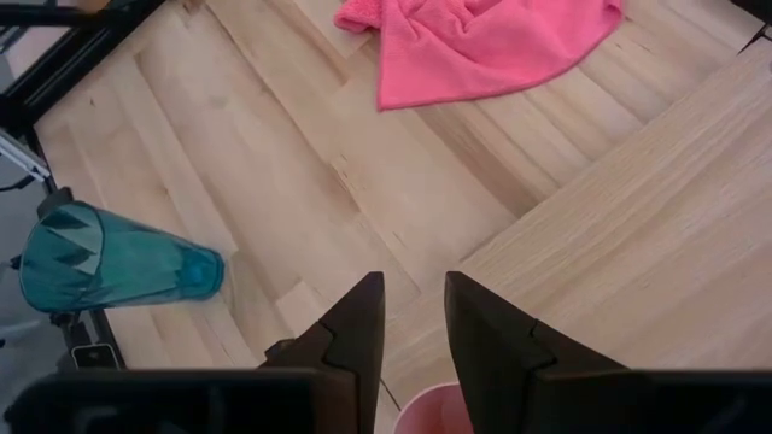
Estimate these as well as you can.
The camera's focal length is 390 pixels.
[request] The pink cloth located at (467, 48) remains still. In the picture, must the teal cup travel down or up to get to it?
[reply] Up.
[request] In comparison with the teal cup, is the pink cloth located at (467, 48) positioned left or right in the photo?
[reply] Right.
